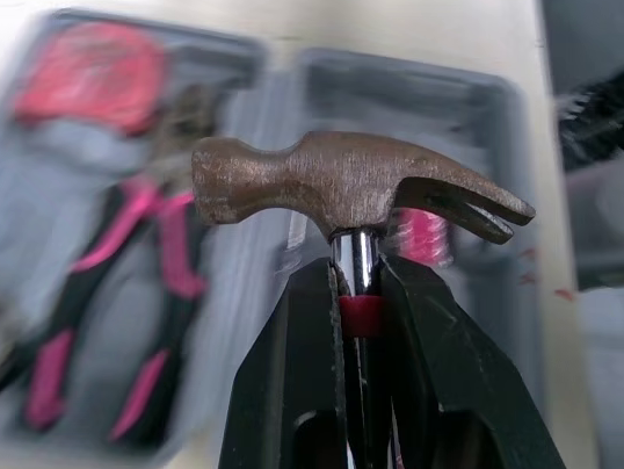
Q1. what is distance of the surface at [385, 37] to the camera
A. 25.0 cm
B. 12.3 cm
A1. A. 25.0 cm

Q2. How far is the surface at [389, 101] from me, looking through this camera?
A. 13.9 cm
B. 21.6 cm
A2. B. 21.6 cm

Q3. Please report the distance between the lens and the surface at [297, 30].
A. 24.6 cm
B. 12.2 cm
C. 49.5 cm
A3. A. 24.6 cm

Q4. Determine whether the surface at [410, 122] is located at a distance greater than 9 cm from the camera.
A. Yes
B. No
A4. A. Yes

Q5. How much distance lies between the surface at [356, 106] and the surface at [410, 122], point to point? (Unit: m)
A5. 0.026 m.

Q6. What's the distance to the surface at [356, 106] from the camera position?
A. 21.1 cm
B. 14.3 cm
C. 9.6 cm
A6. A. 21.1 cm

